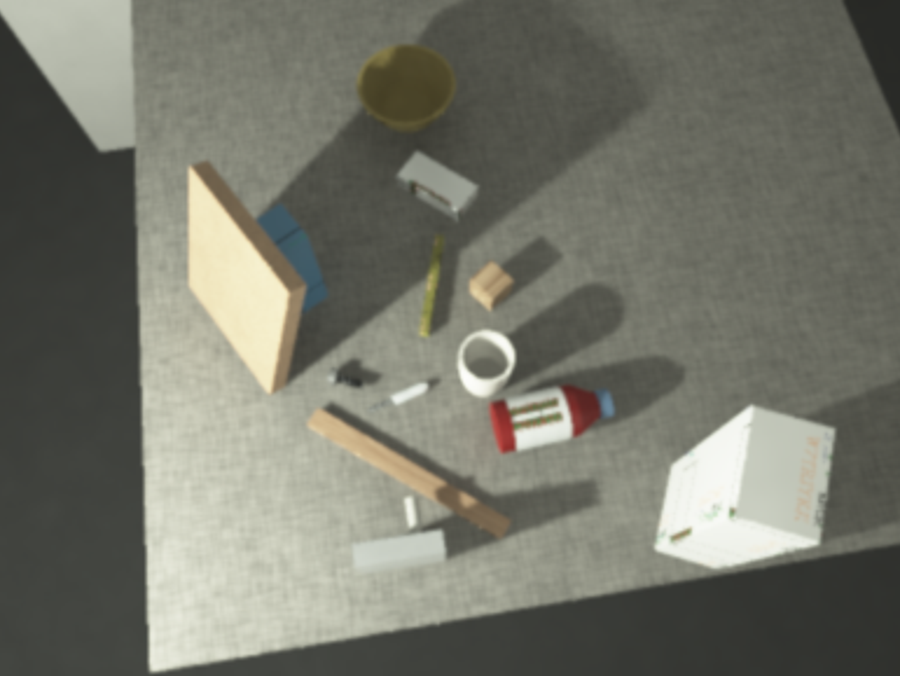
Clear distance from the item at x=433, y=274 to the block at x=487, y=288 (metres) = 0.04
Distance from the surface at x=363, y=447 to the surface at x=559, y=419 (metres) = 0.21
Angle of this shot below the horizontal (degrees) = 69
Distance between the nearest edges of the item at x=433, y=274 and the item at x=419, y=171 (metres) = 0.03
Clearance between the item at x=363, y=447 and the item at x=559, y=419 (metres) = 0.05
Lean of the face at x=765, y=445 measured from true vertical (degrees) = 90
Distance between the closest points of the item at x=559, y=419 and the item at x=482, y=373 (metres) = 0.01
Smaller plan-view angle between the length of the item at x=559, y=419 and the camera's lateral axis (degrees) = 13
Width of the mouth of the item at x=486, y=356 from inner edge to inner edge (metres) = 0.05
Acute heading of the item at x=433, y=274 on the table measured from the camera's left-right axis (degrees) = 82
